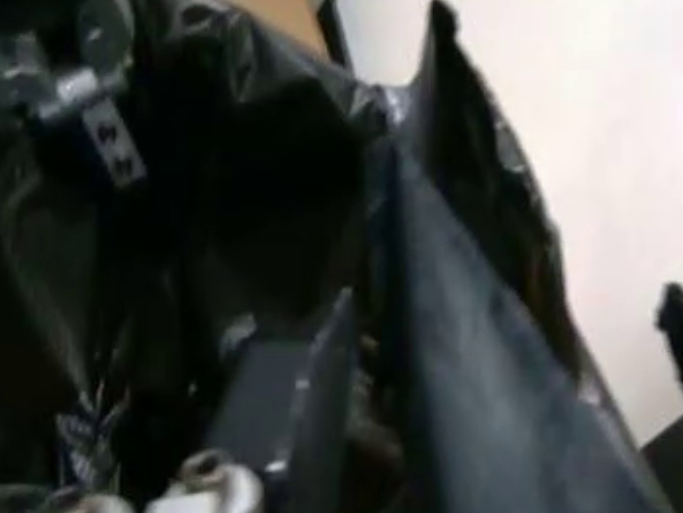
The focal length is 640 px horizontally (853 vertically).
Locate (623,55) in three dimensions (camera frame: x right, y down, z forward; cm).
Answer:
(24.1, -13.0, 52.1)

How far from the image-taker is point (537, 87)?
23.33 inches

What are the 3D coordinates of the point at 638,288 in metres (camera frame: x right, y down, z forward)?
(0.239, 0.018, 0.479)

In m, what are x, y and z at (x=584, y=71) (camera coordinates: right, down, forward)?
(0.218, -0.126, 0.553)

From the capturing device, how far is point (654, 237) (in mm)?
474

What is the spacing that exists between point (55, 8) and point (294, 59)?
6.8cm

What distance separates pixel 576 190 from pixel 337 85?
392 mm

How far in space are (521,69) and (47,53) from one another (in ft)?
1.683

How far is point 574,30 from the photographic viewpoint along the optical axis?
56.8 centimetres

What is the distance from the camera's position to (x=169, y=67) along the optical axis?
0.214 metres

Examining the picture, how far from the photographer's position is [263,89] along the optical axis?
213 millimetres

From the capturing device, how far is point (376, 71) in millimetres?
810

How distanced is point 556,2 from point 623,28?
0.081 metres

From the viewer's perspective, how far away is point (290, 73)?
0.209 meters

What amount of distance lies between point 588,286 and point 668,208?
8.3cm

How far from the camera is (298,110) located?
0.214 metres

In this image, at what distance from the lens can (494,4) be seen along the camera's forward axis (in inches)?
25.74
